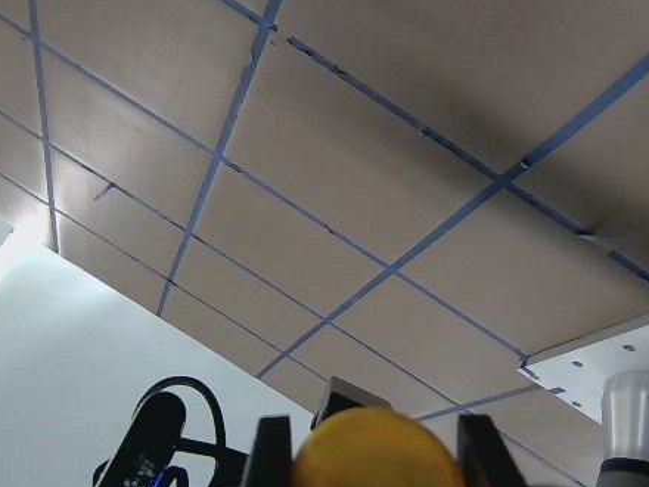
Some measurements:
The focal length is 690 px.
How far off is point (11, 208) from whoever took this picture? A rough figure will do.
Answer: 1283 mm.
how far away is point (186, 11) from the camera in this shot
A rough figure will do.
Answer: 594 mm.
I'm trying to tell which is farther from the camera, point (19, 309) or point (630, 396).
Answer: Point (19, 309).
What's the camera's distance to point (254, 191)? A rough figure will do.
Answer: 799 mm.
